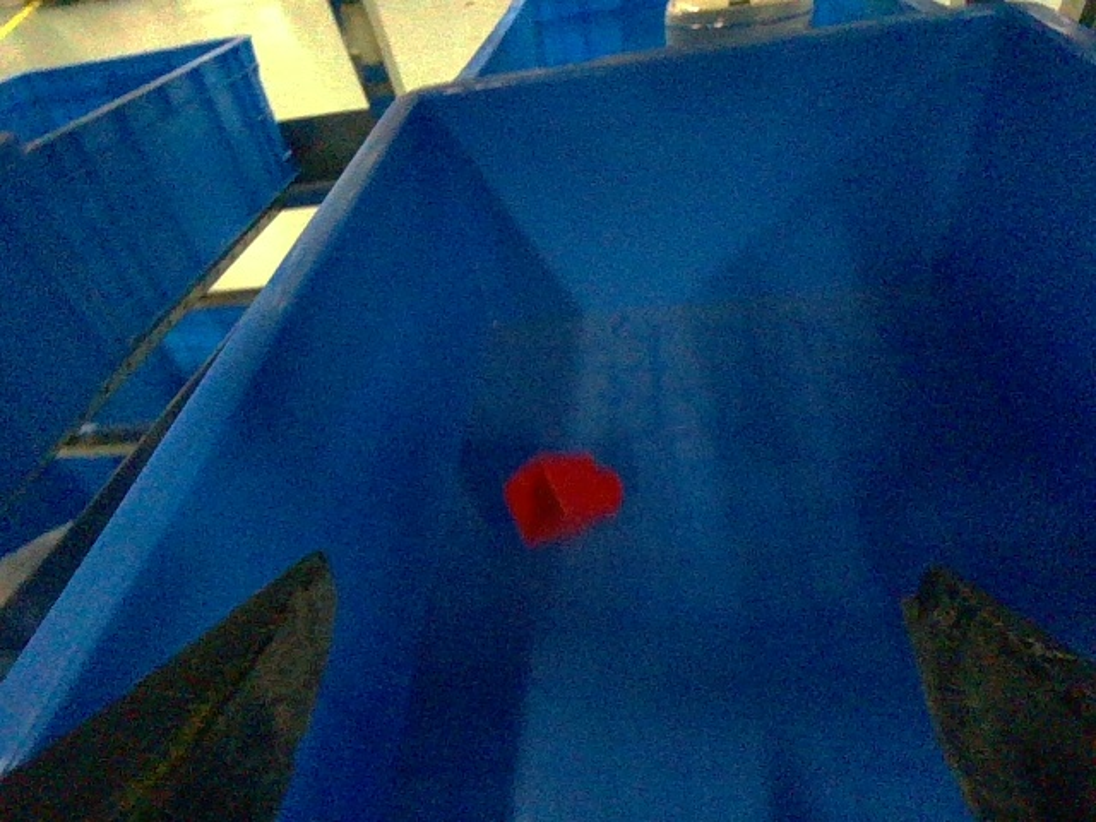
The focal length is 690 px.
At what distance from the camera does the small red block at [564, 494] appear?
approx. 36.6 centimeters
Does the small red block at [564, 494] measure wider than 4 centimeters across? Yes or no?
yes
